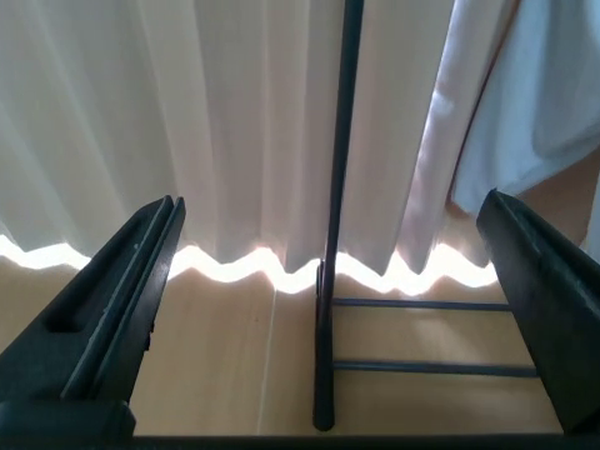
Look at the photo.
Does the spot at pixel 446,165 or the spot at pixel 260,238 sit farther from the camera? The spot at pixel 260,238.
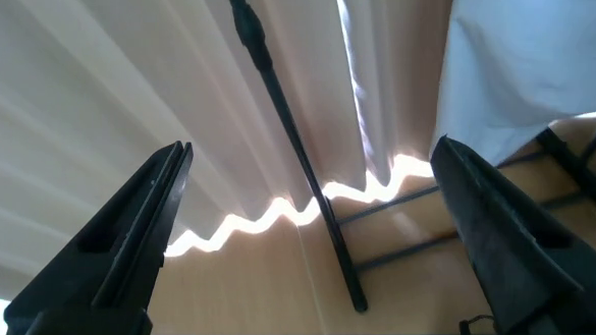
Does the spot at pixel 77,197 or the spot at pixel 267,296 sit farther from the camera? The spot at pixel 267,296.
